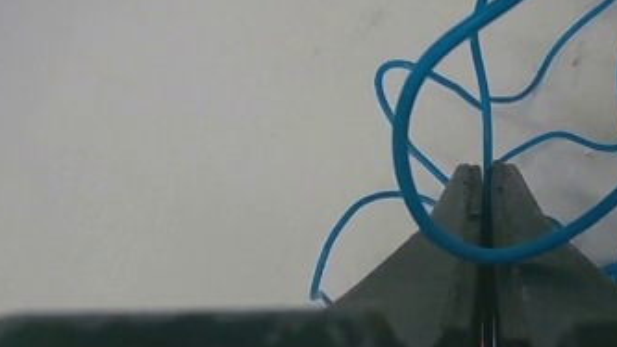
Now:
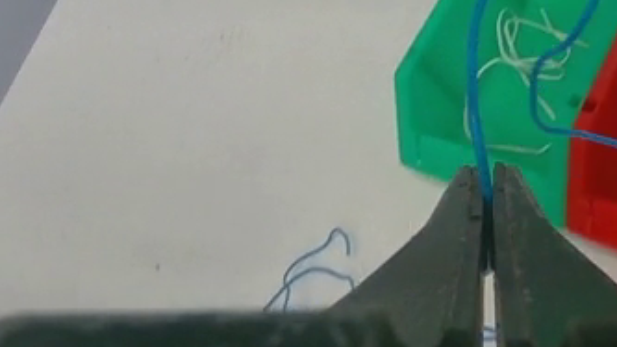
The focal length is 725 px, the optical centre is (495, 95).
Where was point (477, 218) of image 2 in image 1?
on the gripper
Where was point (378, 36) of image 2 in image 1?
out of view
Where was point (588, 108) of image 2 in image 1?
out of view
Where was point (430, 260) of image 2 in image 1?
on the gripper
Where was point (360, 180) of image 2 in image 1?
out of view
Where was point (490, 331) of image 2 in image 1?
moved
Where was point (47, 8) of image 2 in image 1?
out of view
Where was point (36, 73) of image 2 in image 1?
out of view
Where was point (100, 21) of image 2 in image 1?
out of view
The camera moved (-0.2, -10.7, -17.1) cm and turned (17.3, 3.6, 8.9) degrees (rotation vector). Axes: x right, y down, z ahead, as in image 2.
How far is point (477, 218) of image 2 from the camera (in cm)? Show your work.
Match in image 1: it moves with the camera, so can't triangulate
Estimated depth ≈ 11.2 cm
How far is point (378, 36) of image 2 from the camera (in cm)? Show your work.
Match in image 1: out of view, so can't triangulate
Estimated depth ≈ 56.2 cm
